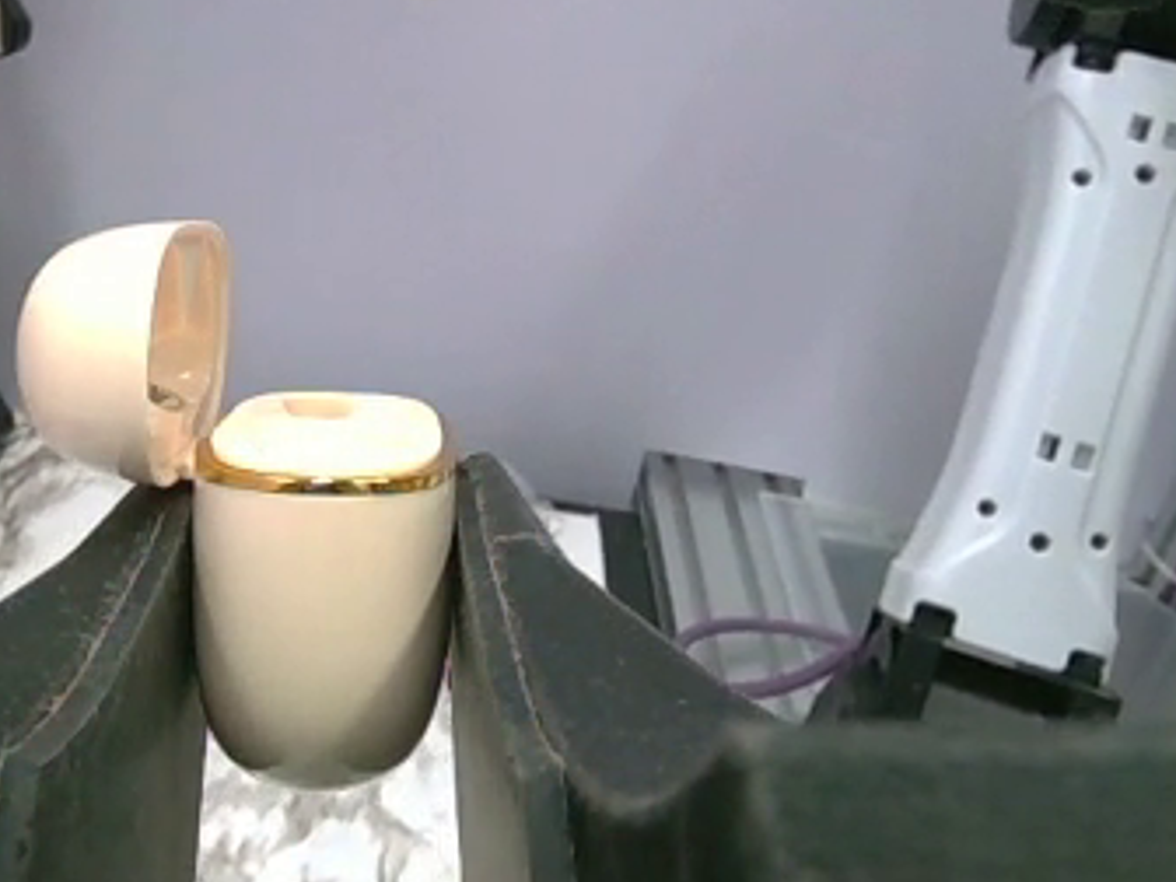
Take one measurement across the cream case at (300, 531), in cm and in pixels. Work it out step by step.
Real size ≈ 4.8 cm
Endpoints: (124, 229), (418, 734)
Apparent size = √((418 - 124)² + (734 - 229)²) = 584 px
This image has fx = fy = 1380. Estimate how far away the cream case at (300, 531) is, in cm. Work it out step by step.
Distance from the camera = focal length · real size / apparent size = 1380 · 4.8 / 584 = 11.3 cm
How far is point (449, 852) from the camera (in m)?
0.513
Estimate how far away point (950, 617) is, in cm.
42.6
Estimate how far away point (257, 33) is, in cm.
68.0
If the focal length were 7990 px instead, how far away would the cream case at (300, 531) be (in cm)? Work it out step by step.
Distance from the camera = focal length · real size / apparent size = 7990 · 4.8 / 584 = 65.7 cm
